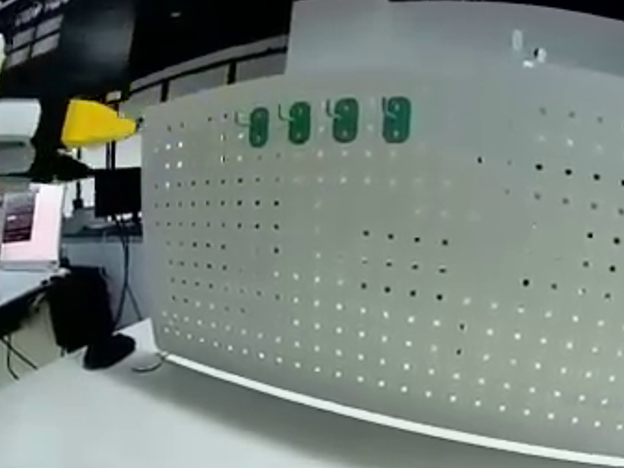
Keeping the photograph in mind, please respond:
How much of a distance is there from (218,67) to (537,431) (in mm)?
4621

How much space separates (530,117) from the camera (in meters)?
0.292

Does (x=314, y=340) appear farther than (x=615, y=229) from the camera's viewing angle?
Yes

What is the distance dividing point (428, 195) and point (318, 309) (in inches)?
6.52

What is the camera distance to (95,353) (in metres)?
0.549

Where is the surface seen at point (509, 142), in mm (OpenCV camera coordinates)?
(164, -87, 303)

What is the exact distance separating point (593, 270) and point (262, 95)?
14.70 inches

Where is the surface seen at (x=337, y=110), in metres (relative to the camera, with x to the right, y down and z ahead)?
(0.021, -0.124, 0.378)

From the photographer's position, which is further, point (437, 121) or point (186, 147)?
point (186, 147)

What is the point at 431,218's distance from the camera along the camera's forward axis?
0.343m

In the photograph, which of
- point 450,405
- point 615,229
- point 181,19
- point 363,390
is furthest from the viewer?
point 181,19

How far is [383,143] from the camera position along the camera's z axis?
1.177ft

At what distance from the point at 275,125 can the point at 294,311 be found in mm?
204

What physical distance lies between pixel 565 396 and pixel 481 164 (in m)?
0.232

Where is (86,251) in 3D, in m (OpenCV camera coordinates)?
(-1.676, 0.036, 2.579)

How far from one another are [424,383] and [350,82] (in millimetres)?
310

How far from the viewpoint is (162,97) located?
179.43 inches

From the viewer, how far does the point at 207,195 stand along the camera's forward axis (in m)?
0.473

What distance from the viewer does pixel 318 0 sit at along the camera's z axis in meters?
2.942

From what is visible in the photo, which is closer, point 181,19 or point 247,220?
point 247,220

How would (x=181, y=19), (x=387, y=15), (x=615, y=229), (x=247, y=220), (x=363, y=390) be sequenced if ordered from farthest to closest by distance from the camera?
(x=181, y=19) > (x=387, y=15) > (x=247, y=220) > (x=363, y=390) > (x=615, y=229)

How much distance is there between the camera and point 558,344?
293 mm

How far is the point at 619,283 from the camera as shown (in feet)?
0.859
